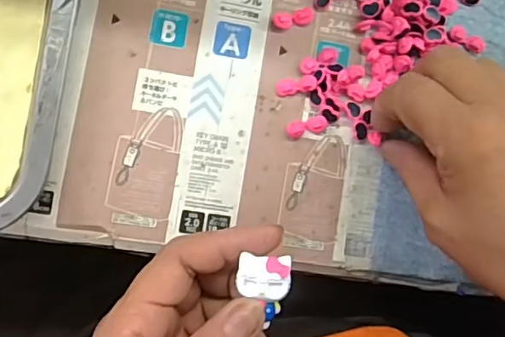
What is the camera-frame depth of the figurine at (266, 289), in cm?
25.1
